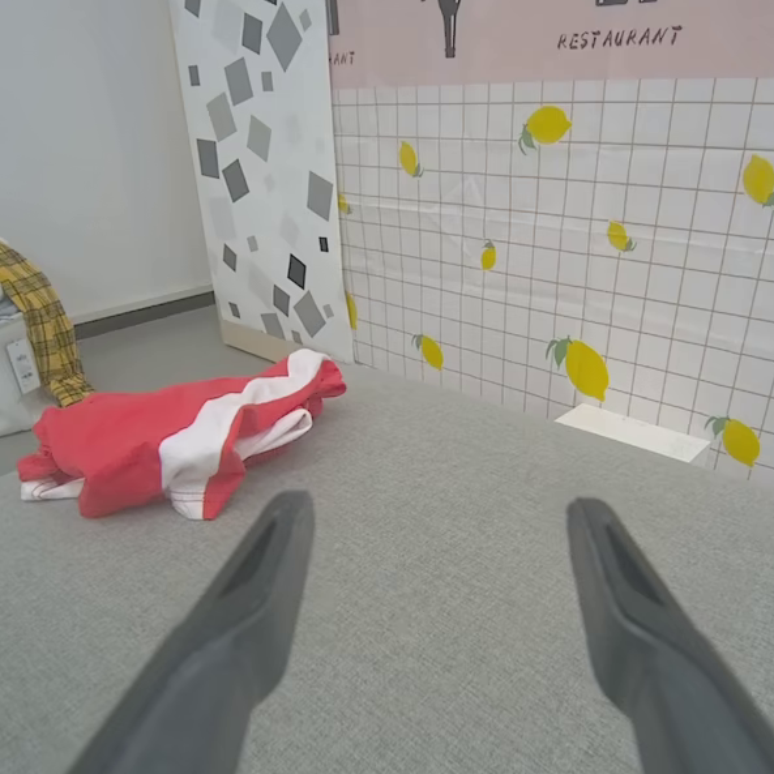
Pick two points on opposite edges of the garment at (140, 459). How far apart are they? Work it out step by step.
True span ~ 21.1 cm
Opposite edges: (22, 485), (311, 422)
Apparent span = sqrt((311 - 22)**2 + (485 - 422)**2) = 296 px
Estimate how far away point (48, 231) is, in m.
1.757
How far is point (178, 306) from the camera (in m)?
2.092
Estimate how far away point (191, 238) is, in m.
2.045
